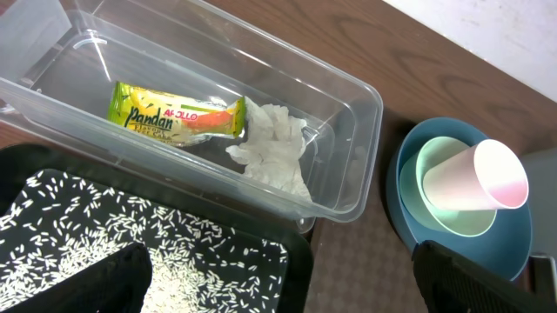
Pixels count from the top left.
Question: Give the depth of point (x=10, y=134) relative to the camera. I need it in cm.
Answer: From where the picture was taken, point (x=10, y=134) is about 25 cm away.

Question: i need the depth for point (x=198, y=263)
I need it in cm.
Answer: Point (x=198, y=263) is at a depth of 26 cm.

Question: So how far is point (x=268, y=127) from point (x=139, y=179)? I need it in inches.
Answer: Going straight from point (x=268, y=127) to point (x=139, y=179) covers 5 in.

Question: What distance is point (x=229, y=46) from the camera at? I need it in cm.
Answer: Point (x=229, y=46) has a depth from the camera of 27 cm.

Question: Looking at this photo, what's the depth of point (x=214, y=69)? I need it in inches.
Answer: Point (x=214, y=69) has a depth from the camera of 13 in.

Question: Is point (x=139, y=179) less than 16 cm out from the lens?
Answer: Nope.

